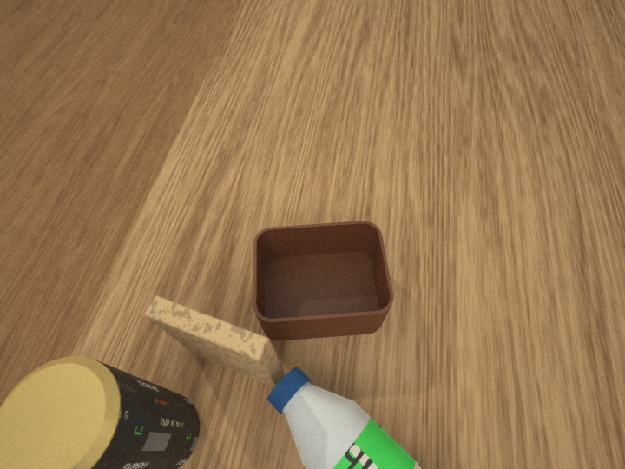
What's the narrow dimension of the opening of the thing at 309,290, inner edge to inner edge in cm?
7.2 centimetres
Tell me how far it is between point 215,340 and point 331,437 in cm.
9.2 centimetres
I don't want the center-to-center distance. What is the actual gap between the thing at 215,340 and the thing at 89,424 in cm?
3.0 centimetres
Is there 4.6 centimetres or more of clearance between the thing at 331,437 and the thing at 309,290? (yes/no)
No
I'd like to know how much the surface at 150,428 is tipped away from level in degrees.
90°
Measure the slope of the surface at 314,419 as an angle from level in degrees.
24°
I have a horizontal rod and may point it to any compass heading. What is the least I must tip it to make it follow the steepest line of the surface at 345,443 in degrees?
3°
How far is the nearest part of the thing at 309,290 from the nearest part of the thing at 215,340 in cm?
1.9 centimetres
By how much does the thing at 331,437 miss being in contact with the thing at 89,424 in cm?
5.2 centimetres
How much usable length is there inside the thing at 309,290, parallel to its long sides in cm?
9.6 centimetres
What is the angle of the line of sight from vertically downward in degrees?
30°
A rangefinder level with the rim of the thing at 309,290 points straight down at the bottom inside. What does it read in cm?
4.9 centimetres
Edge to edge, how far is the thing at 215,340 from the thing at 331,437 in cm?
0.5 centimetres
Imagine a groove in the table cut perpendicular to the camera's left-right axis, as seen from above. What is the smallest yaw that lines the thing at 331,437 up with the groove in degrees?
45°
